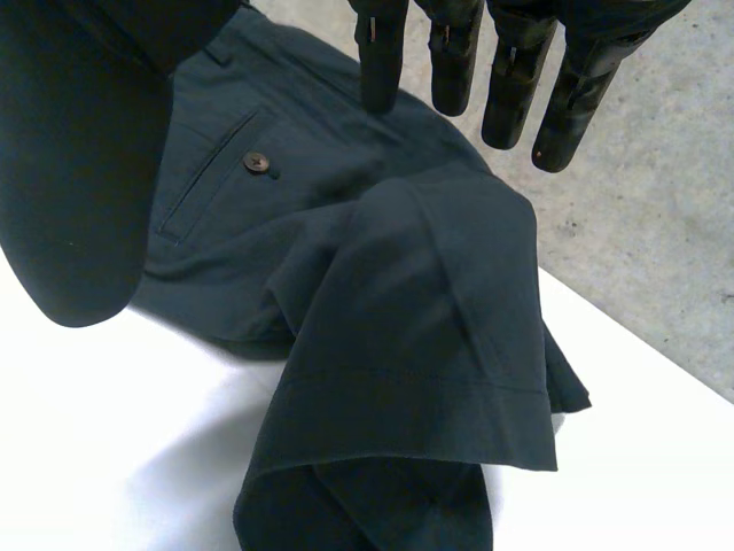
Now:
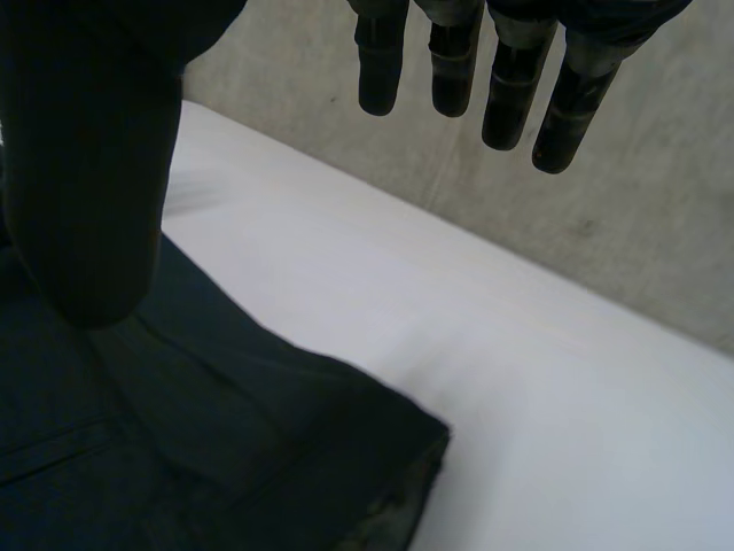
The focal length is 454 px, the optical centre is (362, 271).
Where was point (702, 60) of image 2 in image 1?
[693, 100]
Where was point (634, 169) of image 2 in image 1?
[622, 183]
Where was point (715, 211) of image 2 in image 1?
[680, 230]
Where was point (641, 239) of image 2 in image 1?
[616, 245]
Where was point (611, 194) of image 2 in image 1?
[598, 202]
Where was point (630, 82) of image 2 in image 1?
[632, 107]
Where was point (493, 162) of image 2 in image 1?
[502, 157]
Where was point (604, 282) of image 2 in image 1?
[578, 279]
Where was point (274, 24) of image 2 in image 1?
out of view
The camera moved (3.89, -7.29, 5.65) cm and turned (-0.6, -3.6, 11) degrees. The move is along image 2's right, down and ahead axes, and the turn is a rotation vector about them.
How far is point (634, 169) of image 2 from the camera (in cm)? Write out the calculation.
In image 1: (622, 183)
Lens distortion: small
Without the rotation = (622, 183) rotated by (0.6, 3.6, -11) degrees = (639, 122)
Shift in y = 122 - 169 = -47 px
Pixels from centre = 122 - 271 = -149 px
Depth = (focal length * move down - pixels from centre * move ahead) / shift = (454 * (-7.29) - (-149) * 5.65) / (-47) = (-3309.66 - (-841.85)) / (-47) = -2467.81 / (-47) = 52.5 cm
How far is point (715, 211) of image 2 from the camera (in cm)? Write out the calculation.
In image 1: (680, 230)
Lens distortion: small
Without the rotation = (680, 230) rotated by (0.6, 3.6, -11) degrees = (710, 157)
Shift in y = 157 - 211 = -54 px
Pixels from centre = 157 - 271 = -114 px
Depth = (focal length * move down - pixels from centre * move ahead) / shift = (454 * (-7.29) - (-114) * 5.65) / (-54) = (-3309.66 - (-644.1)) / (-54) = -2665.56 / (-54) = 49.4 cm
